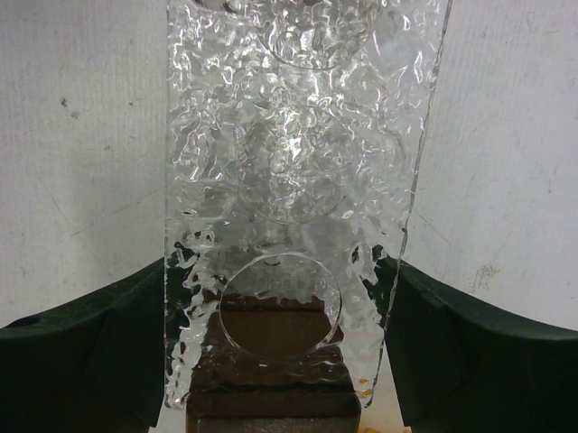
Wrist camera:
How much distance separates the camera from pixel (52, 346)?
Options: 6.2cm | 8.7cm | 12.4cm
6.2cm
How much distance separates the camera from pixel (232, 359)?
Options: 10.8cm | 16.9cm
10.8cm
How much distance separates the camera from pixel (48, 345)?
Options: 6.0cm | 12.3cm | 3.0cm
6.0cm
